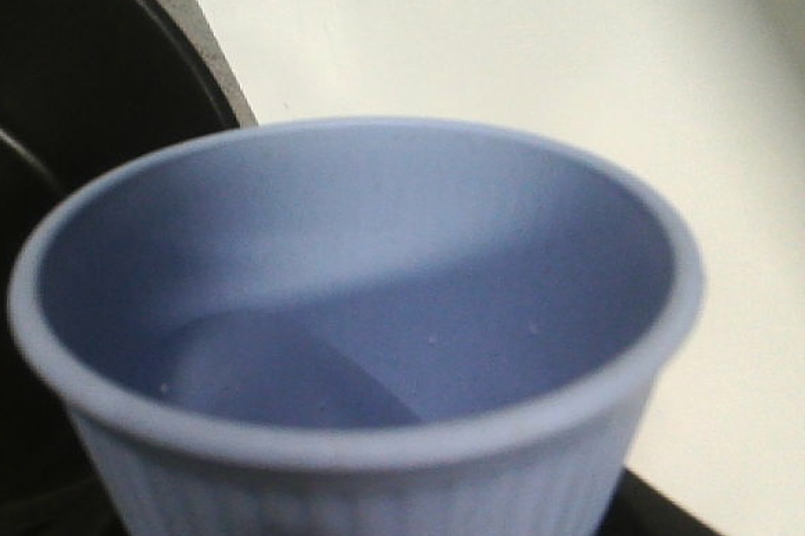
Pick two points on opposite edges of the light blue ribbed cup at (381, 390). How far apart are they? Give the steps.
Actual size ≈ 5.6 cm
Opposite edges: (54, 390), (648, 390)
Size in pixels = 648 - 54 = 594 px
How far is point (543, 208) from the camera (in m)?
0.110
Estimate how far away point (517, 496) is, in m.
0.063
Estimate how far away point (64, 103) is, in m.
0.237
